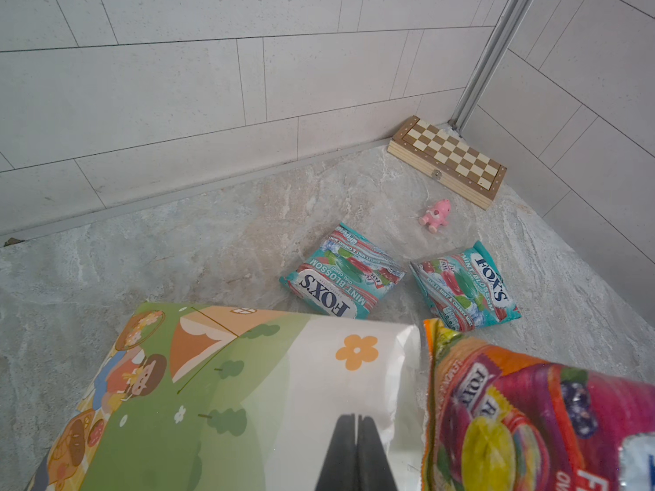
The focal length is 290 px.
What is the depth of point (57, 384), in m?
0.32
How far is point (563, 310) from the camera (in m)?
0.52
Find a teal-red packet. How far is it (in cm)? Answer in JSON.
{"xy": [459, 281], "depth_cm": 47.3}
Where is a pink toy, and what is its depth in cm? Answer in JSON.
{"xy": [436, 215], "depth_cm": 55.0}
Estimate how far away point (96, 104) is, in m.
0.36
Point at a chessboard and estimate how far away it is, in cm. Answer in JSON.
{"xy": [439, 154], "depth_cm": 63.1}
